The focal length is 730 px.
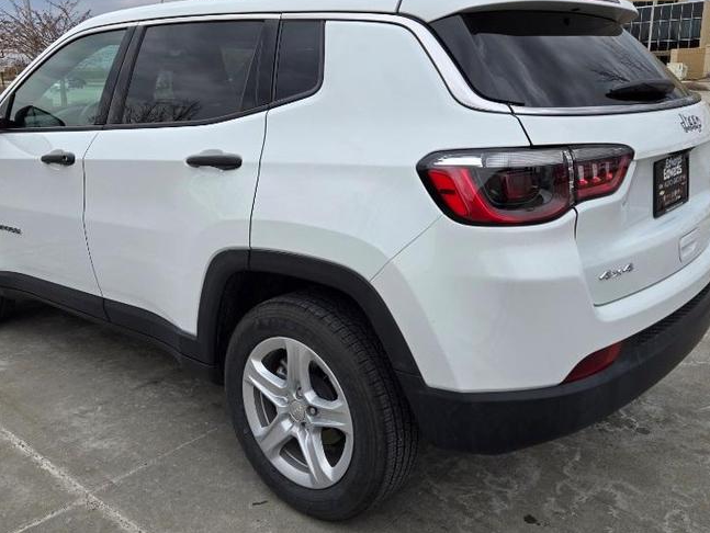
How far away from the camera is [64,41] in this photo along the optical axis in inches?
140

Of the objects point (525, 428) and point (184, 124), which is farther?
point (184, 124)

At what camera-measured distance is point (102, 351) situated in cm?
418

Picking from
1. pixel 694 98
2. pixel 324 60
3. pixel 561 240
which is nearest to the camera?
pixel 561 240

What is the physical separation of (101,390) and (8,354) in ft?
2.77

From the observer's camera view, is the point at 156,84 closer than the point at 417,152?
No

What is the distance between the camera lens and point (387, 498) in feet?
8.38

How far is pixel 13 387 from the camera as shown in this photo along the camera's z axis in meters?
3.68

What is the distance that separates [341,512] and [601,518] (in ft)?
3.10

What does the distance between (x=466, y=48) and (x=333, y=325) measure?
96 cm

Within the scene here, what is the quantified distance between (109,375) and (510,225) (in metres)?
2.62

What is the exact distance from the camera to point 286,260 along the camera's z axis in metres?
2.41

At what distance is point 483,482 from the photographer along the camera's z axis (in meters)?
2.90

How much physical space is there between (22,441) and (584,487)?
235cm

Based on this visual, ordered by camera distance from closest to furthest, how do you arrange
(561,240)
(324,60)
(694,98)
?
(561,240) < (324,60) < (694,98)

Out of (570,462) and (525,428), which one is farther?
(570,462)

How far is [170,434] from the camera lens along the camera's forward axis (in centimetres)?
324

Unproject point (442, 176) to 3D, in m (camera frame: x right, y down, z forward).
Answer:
(0.25, -0.25, 2.04)

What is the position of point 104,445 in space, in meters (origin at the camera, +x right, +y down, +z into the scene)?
(-1.08, 0.77, 3.13)

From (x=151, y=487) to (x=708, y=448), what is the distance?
7.55 feet

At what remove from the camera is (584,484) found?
288 centimetres

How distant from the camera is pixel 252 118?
2.58 m

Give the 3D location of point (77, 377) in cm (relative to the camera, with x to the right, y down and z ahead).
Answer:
(-147, 59, 381)
